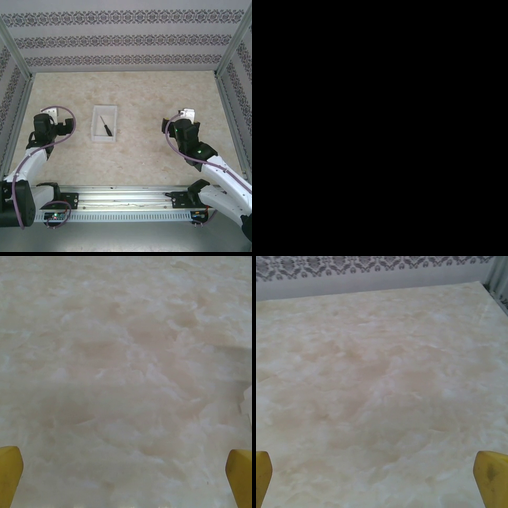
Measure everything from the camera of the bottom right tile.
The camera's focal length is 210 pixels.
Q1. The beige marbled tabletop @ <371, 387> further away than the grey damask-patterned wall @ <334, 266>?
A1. nope

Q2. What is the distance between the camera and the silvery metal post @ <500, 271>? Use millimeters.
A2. about 534 mm

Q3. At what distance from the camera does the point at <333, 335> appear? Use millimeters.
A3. about 418 mm

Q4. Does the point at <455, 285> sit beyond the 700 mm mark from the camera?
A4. nope

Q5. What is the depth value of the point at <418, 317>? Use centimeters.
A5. about 45.2 cm

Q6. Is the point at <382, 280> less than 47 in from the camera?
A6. yep

